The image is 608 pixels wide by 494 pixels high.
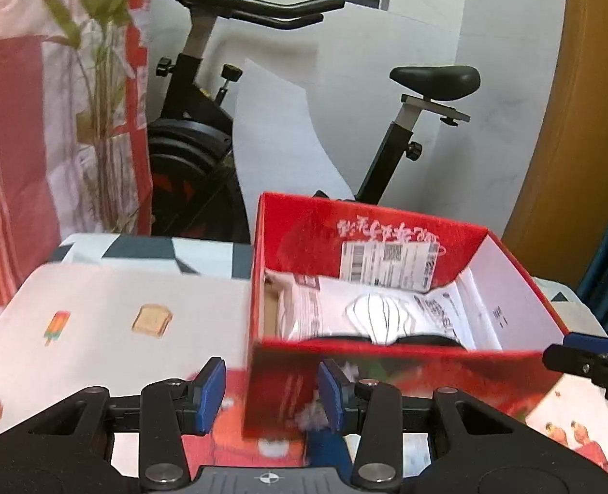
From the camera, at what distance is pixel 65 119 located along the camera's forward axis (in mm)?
432

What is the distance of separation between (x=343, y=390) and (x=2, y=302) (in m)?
0.442

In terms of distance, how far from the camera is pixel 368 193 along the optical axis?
1.016 metres

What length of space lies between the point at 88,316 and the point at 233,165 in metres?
0.630

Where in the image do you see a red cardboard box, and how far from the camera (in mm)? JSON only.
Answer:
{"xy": [514, 269], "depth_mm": 380}

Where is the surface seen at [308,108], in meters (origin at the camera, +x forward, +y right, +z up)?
(1.116, 0.021, 0.451)

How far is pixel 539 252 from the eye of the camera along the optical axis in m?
0.757

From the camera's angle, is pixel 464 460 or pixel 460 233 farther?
pixel 460 233

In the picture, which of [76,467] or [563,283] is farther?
[563,283]

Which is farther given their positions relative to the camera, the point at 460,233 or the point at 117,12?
the point at 117,12

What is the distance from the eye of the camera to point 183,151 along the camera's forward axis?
89.4 cm

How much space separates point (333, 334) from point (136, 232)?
608 mm

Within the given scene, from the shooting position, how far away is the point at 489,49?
0.866 meters

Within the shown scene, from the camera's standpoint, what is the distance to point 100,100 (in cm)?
52.4

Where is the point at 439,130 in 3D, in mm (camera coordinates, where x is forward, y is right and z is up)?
(1203, 494, 429)

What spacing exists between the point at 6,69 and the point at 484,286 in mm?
636

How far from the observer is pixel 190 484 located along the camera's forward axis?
0.171ft

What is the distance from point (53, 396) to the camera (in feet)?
0.859
